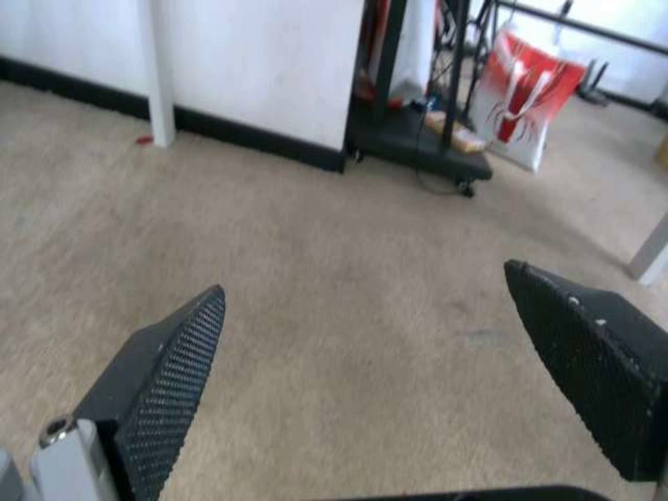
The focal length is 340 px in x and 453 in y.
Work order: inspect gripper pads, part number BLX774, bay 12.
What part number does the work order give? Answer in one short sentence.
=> The part number is BLX774.
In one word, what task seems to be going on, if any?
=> None
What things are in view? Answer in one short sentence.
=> There are two black gripper fingers, a beige carpet, a white wall with a black baseboard, white posts, a black wheeled stand and a red and white bag.
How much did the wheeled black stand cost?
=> I can't tell the stand's price from the photo.
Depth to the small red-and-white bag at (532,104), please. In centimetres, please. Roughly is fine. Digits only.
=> 111
